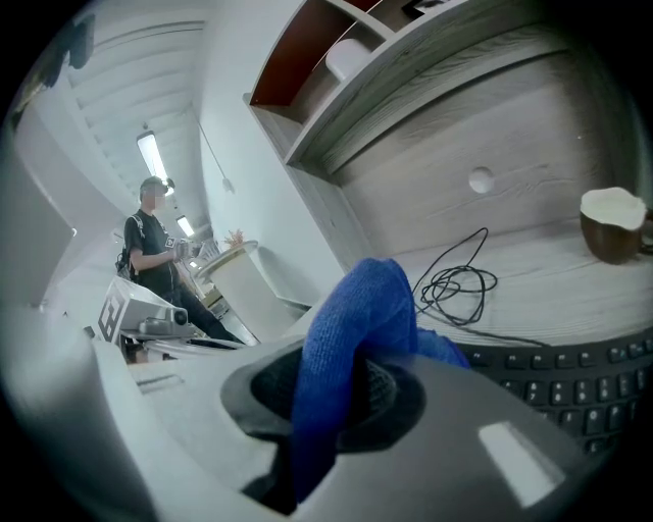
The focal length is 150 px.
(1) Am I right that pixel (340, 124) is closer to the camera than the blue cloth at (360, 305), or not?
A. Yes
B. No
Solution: B
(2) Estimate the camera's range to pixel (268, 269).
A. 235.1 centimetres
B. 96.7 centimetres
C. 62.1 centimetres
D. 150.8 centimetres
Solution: D
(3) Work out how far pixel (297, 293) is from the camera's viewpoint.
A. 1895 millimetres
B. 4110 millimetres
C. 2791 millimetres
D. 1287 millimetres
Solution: D
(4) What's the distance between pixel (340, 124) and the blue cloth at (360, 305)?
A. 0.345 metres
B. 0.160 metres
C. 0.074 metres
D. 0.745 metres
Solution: A
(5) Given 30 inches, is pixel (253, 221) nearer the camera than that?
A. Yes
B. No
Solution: B
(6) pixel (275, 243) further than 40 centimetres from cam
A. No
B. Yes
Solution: B
